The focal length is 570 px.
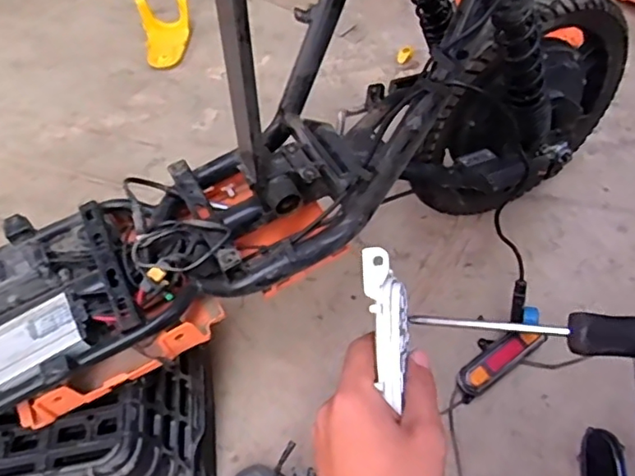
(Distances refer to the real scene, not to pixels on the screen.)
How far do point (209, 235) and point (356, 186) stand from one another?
0.181 meters

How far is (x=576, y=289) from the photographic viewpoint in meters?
0.905

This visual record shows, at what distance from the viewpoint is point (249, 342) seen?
0.933 meters

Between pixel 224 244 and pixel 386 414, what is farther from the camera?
pixel 224 244

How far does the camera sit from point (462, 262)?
969mm

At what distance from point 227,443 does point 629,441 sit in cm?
56.5

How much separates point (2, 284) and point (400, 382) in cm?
53.5

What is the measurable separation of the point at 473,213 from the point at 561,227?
0.157 m

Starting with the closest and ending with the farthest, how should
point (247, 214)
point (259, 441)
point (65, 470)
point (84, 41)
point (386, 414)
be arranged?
1. point (386, 414)
2. point (65, 470)
3. point (247, 214)
4. point (259, 441)
5. point (84, 41)

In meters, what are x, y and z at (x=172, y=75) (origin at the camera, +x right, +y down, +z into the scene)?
(-0.321, -0.363, 1.303)

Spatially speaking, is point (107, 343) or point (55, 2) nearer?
point (107, 343)

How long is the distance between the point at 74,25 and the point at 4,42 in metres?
0.168

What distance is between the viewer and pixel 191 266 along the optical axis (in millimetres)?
649

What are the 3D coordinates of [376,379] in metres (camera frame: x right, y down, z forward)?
(0.035, 0.082, 0.325)

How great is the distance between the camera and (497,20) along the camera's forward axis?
55.7 cm

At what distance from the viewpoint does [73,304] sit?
25.01 inches

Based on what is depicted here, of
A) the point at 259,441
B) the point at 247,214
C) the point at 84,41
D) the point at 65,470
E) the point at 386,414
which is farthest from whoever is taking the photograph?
the point at 84,41

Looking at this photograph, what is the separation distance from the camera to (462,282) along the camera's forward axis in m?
0.943

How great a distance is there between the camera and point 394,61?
4.184ft

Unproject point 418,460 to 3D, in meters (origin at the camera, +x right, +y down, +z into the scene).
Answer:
(0.054, 0.118, 0.296)

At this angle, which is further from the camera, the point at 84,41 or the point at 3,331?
the point at 84,41

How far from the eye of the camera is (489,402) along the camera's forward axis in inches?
32.35

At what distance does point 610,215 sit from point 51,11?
141.7 cm
